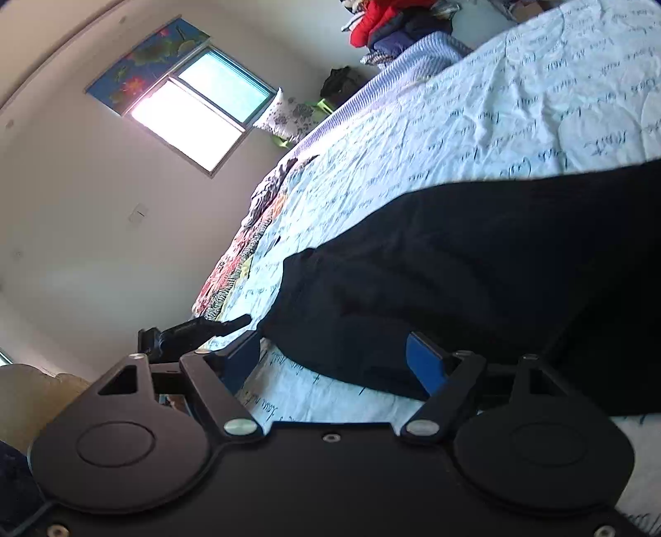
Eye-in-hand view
What's nearer the camera in this picture, the spot at pixel (210, 50) or the spot at pixel (493, 105)?
the spot at pixel (493, 105)
the camera and the spot at pixel (362, 515) more than 0.02 m apart? Return a boolean.
true
Is the spot at pixel (598, 309) nearer than 0.21 m to the camera or not? Return a boolean.
true
Distance of the spot at pixel (192, 223) from camera < 5 m? Return a boolean.
true
What distance separates the spot at pixel (598, 309) from the spot at pixel (493, 105)?
0.349 m
What distance is the spot at pixel (326, 305) from the camera at?
0.377 m
